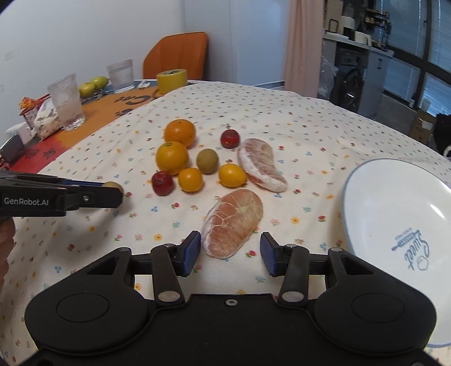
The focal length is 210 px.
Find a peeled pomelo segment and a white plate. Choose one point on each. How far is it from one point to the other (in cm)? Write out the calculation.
Peeled pomelo segment: pixel (229, 224), depth ~ 14.9 cm
White plate: pixel (397, 207), depth ~ 17.5 cm
Offset across the image ~ 18.0 cm
Depth offset = 17.5 - 14.9 = 2.6 cm
Distance = sqrt(offset across the image**2 + depth offset**2) = sqrt(18.0**2 + 2.6**2) = 18.2 cm
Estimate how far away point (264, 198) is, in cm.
20.7
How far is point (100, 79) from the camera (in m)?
0.61
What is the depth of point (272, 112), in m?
0.34
